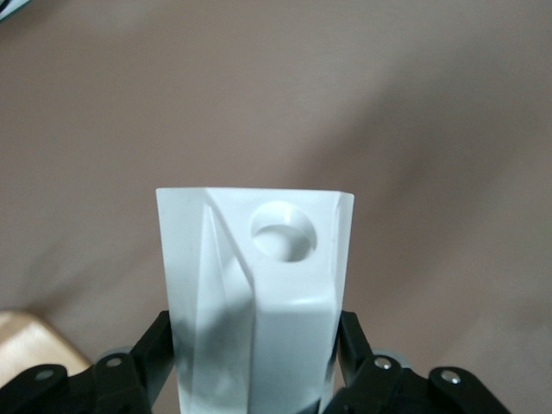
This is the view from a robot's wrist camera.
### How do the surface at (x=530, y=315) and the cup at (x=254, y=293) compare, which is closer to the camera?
the cup at (x=254, y=293)

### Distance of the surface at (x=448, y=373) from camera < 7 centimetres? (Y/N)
N

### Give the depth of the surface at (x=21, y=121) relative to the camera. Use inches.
about 18.5 inches

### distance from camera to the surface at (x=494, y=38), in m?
about 0.614 metres

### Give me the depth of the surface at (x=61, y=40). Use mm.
about 479 millimetres

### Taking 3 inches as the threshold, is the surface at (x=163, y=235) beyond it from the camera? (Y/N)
Y

